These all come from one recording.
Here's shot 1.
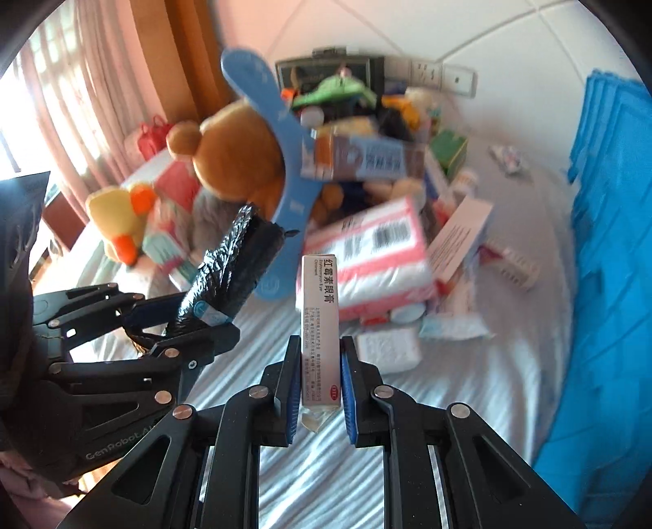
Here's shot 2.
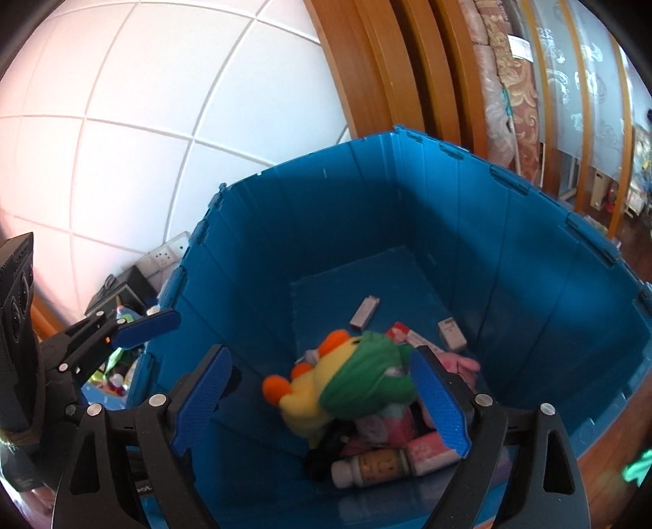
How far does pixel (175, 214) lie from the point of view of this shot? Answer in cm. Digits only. 68.8
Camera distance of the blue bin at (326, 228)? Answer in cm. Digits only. 56.7
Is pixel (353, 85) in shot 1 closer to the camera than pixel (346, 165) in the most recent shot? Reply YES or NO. YES
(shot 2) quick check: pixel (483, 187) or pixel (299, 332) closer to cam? pixel (483, 187)
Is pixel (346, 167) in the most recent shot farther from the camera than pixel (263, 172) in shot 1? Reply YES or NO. YES
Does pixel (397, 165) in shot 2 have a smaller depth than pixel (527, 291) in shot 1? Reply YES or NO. NO
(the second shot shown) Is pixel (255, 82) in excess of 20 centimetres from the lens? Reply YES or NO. YES
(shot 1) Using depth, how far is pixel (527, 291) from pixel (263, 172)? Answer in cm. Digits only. 33.0
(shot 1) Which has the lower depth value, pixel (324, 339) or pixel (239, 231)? pixel (324, 339)
